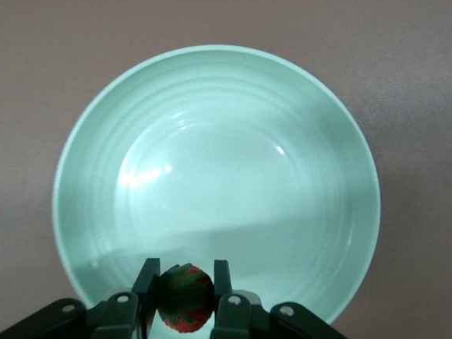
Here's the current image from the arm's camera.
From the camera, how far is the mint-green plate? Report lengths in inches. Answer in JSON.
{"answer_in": 7.9}
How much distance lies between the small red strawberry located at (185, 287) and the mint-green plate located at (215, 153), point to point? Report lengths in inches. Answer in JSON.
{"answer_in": 3.6}
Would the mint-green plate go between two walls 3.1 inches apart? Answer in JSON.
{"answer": false}
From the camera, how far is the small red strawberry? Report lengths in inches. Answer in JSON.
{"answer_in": 5.5}
